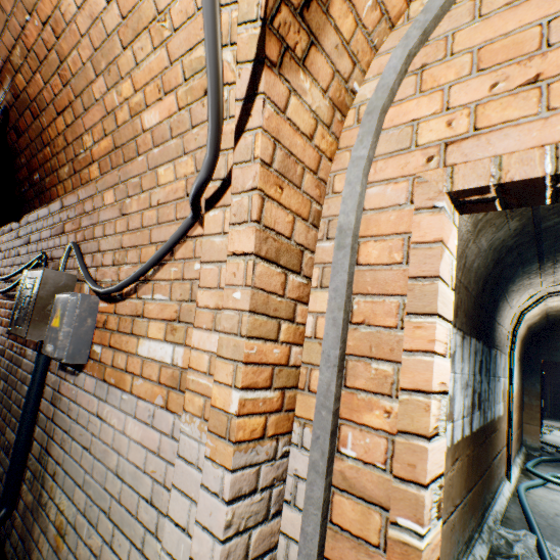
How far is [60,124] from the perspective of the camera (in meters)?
2.17

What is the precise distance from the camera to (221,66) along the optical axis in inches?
33.6

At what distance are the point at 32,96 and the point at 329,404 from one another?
9.21 ft

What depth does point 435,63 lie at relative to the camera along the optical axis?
110 centimetres

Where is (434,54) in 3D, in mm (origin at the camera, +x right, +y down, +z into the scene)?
(513, -748, 1114)

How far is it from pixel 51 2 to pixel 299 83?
1652 millimetres

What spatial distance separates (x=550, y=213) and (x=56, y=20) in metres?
3.69

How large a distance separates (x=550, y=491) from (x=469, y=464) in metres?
3.78

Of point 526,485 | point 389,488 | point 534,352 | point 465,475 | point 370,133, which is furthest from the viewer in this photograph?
point 534,352

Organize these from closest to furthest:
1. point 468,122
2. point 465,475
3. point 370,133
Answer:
point 468,122
point 370,133
point 465,475

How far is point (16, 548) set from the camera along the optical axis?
2020mm

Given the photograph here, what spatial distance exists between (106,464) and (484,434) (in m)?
3.62

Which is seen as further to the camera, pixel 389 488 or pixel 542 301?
pixel 542 301

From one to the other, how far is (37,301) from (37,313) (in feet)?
0.24

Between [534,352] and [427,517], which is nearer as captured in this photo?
[427,517]

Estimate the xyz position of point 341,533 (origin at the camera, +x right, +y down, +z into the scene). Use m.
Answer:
(0.18, 0.73, 0.93)

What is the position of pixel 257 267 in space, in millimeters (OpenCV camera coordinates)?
(-68, -37, 962)

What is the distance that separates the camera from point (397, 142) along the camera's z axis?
44.2 inches

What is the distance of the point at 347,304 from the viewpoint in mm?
1070

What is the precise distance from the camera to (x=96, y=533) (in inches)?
59.1

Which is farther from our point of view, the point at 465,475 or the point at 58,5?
the point at 465,475

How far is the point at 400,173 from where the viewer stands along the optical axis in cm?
109

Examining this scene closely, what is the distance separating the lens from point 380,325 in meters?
1.01
